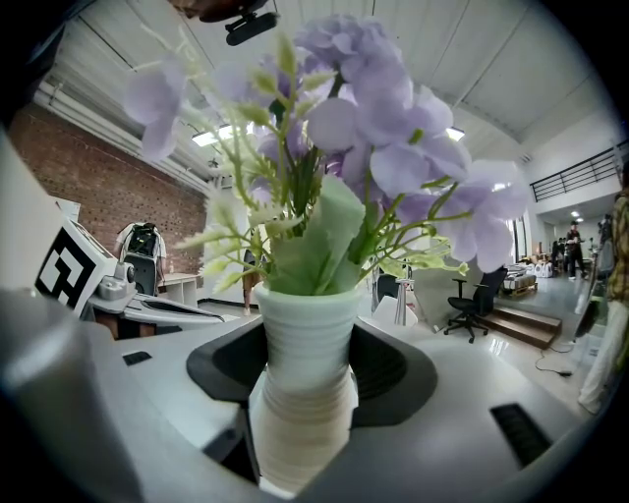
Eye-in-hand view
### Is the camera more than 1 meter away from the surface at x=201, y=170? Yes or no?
Yes.

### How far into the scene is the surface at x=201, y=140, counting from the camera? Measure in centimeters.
The surface at x=201, y=140 sits about 133.4 centimeters away.

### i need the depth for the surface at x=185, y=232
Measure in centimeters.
It's about 243.2 centimeters away.

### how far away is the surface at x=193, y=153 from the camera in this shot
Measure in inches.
75.7 inches, roughly.

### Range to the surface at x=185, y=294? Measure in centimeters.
It's about 195.8 centimeters away.

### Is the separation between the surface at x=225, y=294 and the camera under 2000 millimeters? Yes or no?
No.

